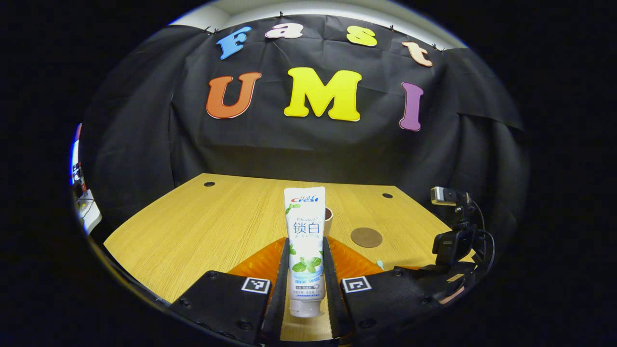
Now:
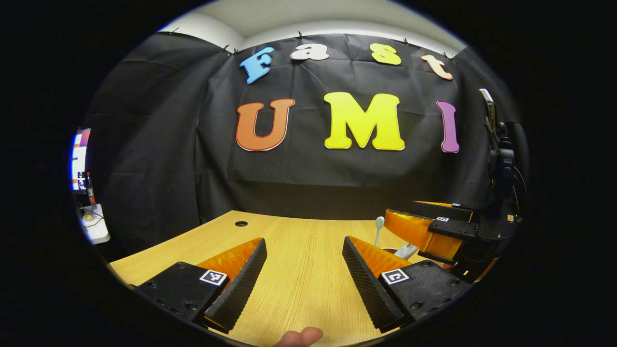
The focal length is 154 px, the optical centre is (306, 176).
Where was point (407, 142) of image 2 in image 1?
[363, 115]
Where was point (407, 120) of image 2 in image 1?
[367, 96]
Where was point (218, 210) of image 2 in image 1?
[190, 173]
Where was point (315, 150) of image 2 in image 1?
[276, 117]
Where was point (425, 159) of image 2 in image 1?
[381, 132]
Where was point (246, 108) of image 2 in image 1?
[217, 81]
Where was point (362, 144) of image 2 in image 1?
[318, 114]
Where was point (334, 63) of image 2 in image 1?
[305, 41]
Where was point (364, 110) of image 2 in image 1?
[324, 83]
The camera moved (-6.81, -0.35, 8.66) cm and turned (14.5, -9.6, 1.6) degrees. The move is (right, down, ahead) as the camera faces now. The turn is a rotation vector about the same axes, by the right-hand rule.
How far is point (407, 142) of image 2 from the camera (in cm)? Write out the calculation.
Match in image 1: (363, 115)
Lens distortion: too large to triangulate
Depth ≈ 53.5 cm
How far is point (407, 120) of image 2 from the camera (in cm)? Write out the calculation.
Match in image 1: (367, 96)
Lens distortion: too large to triangulate
Depth ≈ 52.9 cm
